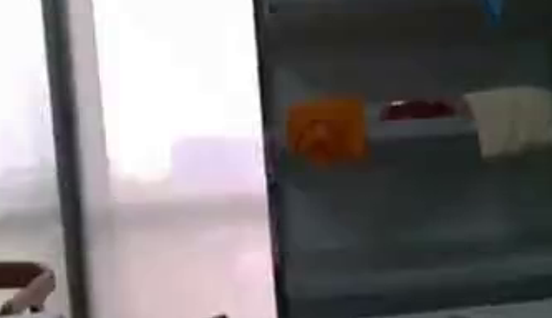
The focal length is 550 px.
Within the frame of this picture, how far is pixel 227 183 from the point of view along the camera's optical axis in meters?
1.846

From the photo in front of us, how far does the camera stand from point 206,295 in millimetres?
1837

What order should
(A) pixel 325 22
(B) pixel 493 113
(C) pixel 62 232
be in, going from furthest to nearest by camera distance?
(C) pixel 62 232
(A) pixel 325 22
(B) pixel 493 113

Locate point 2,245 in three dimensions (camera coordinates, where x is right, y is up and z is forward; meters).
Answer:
(-0.924, -0.297, 1.885)

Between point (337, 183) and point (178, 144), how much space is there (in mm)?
573

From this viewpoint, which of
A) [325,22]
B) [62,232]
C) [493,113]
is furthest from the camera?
[62,232]

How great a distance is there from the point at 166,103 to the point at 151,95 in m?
0.057

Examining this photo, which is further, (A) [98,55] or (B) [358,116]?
(A) [98,55]

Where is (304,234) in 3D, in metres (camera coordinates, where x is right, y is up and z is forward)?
(0.086, -0.225, 1.616)

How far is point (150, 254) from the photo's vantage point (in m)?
1.851

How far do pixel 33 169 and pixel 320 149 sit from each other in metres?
1.118

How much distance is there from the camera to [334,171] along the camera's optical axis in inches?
63.72

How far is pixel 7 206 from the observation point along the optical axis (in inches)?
74.35

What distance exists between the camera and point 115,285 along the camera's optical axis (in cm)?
185.2

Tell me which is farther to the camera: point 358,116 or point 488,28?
point 488,28

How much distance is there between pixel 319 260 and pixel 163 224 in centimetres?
62.0

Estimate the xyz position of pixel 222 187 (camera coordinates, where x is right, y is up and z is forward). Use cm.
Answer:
(-17.5, -9.9, 184.6)

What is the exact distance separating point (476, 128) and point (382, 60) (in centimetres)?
48.2

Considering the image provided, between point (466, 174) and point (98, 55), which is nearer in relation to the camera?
point (466, 174)

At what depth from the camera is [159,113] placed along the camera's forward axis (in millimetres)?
1865

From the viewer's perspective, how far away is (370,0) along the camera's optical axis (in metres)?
1.354

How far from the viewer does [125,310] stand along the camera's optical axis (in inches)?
72.76

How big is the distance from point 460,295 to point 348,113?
2.314 ft
